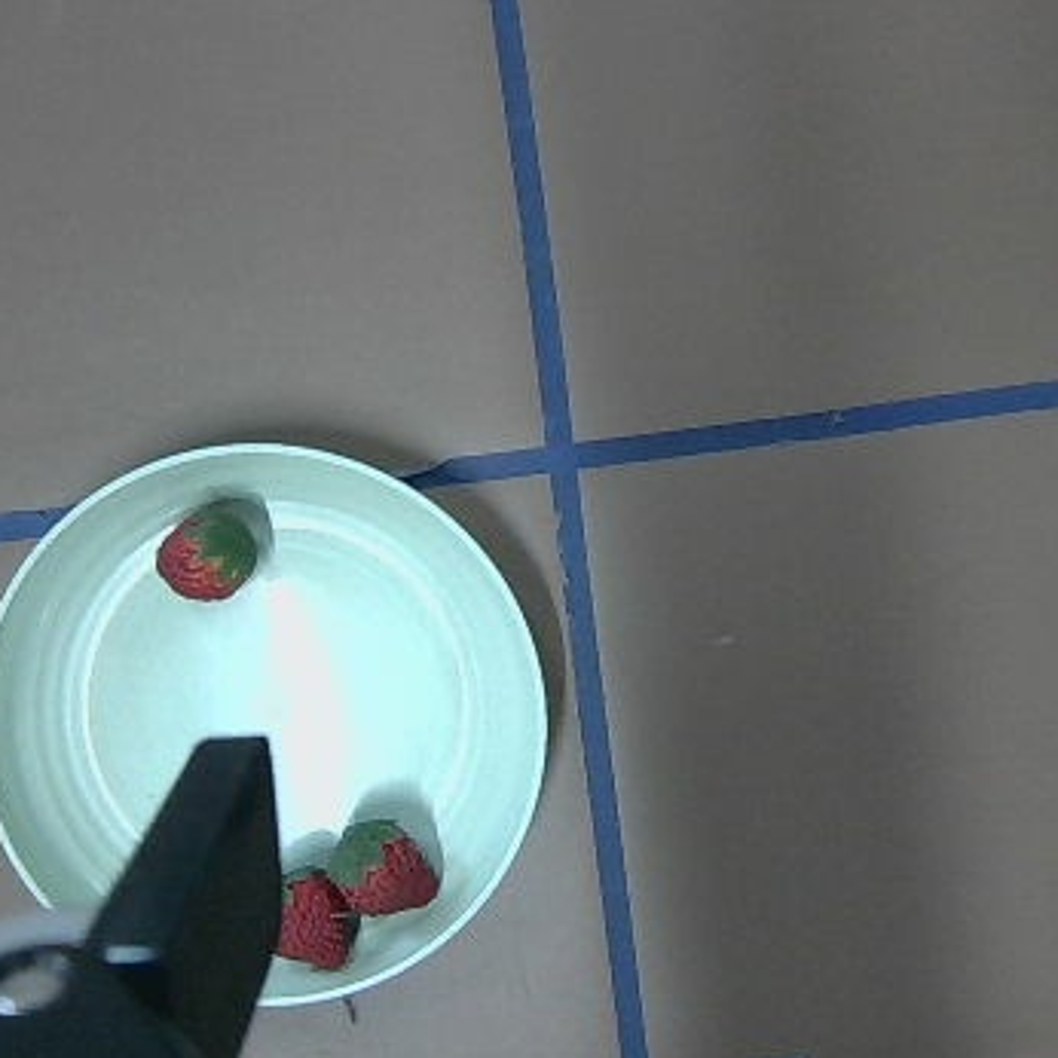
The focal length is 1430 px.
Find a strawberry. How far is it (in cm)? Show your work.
Pixel: (380, 866)
Endpoints: (350, 825), (406, 906)
Apparent span = √((406 - 350)² + (906 - 825)²) = 98 px
Actual span ≈ 3.4 cm
Depth = focal length · actual span / apparent span = 1430 · 3.4 / 98 = 49.6 cm
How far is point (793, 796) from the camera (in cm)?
52.1
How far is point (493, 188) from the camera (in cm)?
50.5
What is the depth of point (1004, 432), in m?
0.51
